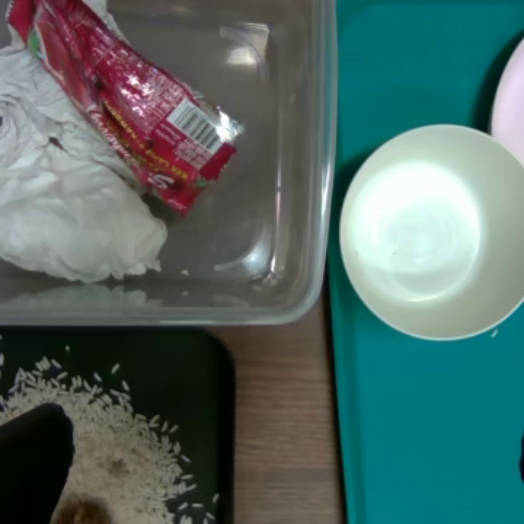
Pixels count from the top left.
Input: Is the fingertip distance to the small white cup shorter than 50cm?
Output: yep
Input: Find: distance between gripper tips and the red snack wrapper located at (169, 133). Measure in centimetres.
Output: about 21.0cm
